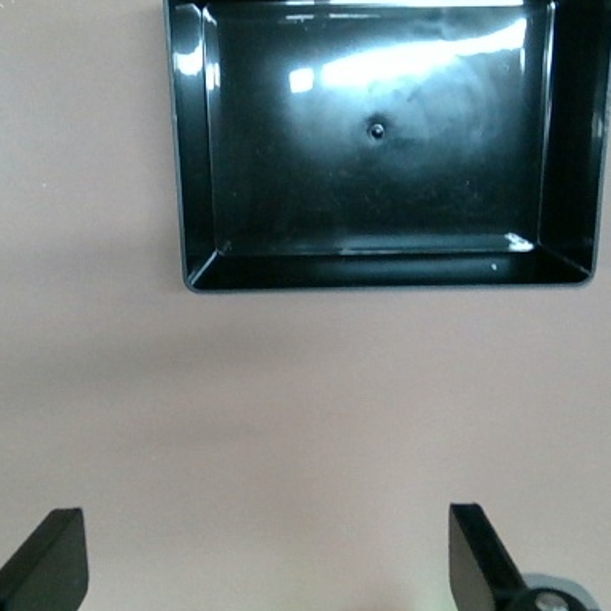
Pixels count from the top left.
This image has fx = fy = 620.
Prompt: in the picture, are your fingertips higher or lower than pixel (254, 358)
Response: lower

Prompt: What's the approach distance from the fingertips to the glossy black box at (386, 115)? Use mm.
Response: 403

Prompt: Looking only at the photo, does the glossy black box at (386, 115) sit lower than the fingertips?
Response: no

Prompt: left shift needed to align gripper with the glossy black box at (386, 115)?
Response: no

